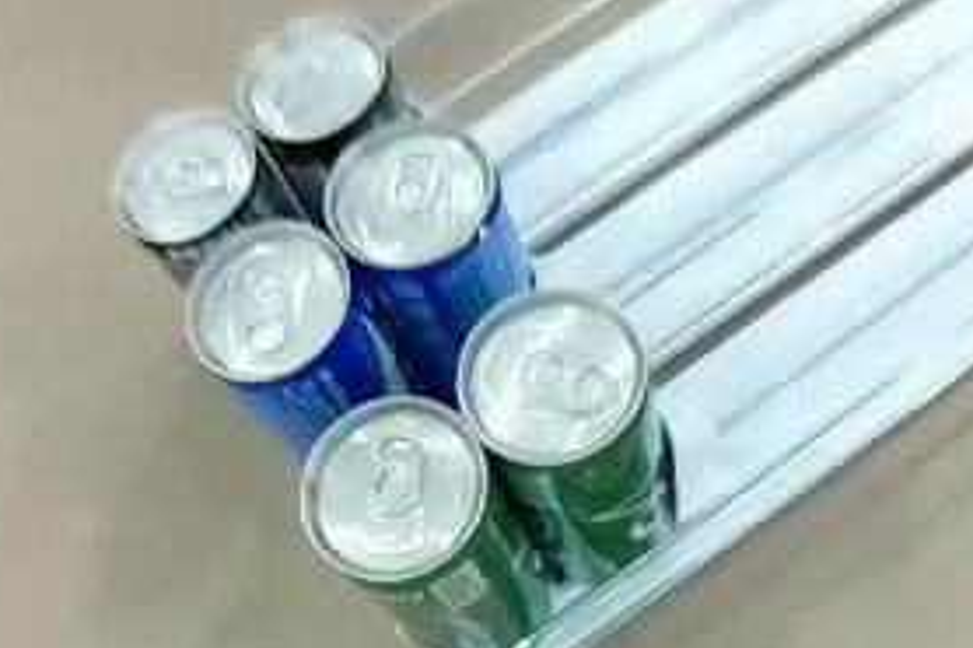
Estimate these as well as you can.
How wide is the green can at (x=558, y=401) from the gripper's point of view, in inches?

1.8 inches

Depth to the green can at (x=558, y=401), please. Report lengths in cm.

33.6 centimeters

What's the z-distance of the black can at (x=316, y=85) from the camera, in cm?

40.6 centimeters

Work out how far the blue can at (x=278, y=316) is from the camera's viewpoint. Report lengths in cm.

35.9 centimeters

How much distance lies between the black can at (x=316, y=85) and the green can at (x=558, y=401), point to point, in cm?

15.2 centimeters

